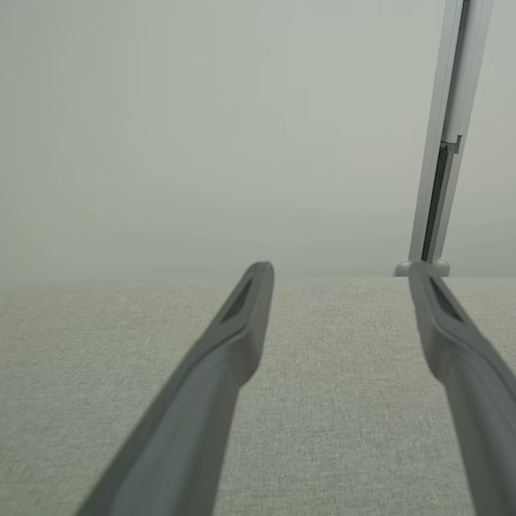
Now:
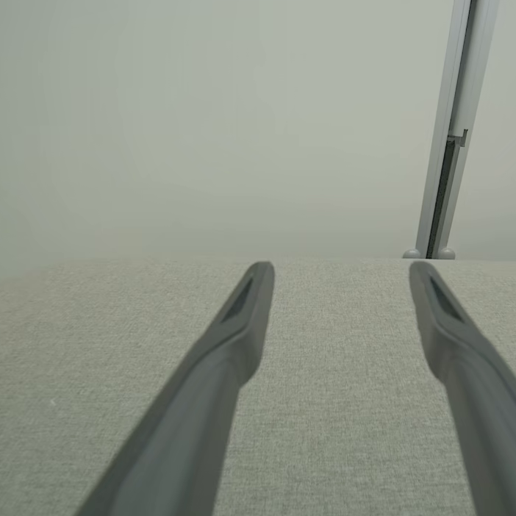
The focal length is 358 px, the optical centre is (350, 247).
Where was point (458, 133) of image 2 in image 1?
[451, 139]
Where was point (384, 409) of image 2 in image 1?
[384, 481]
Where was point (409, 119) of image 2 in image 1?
[399, 124]
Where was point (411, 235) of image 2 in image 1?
[403, 246]
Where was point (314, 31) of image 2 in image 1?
[298, 31]
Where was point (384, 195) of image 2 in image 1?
[374, 205]
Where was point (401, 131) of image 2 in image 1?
[392, 137]
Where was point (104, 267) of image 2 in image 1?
[60, 297]
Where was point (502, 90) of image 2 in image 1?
[497, 93]
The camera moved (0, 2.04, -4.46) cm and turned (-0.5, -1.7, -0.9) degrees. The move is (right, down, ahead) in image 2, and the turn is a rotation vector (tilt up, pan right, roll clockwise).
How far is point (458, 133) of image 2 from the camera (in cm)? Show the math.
In image 1: (451, 139)
Lens distortion: small
Without the rotation = (451, 139) rotated by (0.5, 1.7, 0.9) degrees = (465, 136)
Disparity in x = 465 − 458 = 7 px, too small to triangulate
Estimated depth ≈ 71.9 cm
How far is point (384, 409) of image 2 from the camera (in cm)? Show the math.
In image 1: (384, 481)
Lens distortion: small
Without the rotation = (384, 481) rotated by (0.5, 1.7, 0.9) degrees = (391, 478)
Disparity in y = 478 − 409 = 69 px
Pixels from centre = 478 − 247 = 231 px
Depth = (focal length × move down − pixels from centre × move ahead) / disparity = (358 × 2.04 − 231 × (-4.46)) / 69 = (730.32 − (-1030.26)) / 69 = 1760.58 / 69 = 25.5 cm
